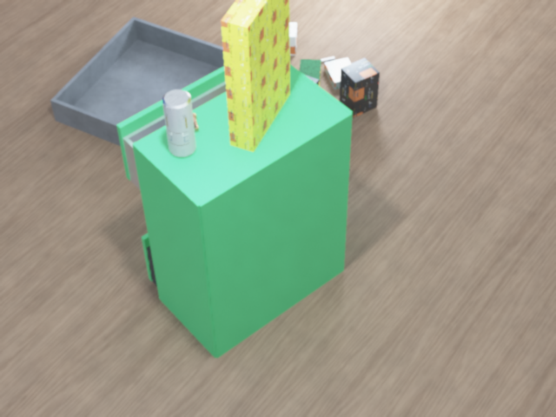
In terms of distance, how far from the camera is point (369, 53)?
9.603ft

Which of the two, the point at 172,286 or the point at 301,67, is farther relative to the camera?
the point at 301,67

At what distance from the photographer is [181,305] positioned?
7.389 feet

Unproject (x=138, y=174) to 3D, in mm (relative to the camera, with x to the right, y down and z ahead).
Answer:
(-280, -69, 2036)

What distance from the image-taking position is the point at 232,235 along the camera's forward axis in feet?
6.550

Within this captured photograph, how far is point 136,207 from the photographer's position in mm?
2550

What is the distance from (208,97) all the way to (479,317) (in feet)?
2.599

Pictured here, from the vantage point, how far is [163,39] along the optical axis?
9.594 ft

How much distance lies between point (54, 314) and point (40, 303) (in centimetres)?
4.9

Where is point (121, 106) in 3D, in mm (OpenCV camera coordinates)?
(-432, -281, 2792)

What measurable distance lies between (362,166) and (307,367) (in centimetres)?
62.9

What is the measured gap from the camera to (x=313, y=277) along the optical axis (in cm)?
232.4

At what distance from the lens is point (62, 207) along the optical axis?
2.554 meters

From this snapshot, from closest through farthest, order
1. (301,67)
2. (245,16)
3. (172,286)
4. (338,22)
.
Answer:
(245,16), (172,286), (301,67), (338,22)

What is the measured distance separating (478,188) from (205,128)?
2.860 ft

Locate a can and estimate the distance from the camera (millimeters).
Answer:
(179, 122), 1877 millimeters

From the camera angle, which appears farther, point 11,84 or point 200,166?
point 11,84

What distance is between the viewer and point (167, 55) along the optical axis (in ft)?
9.619
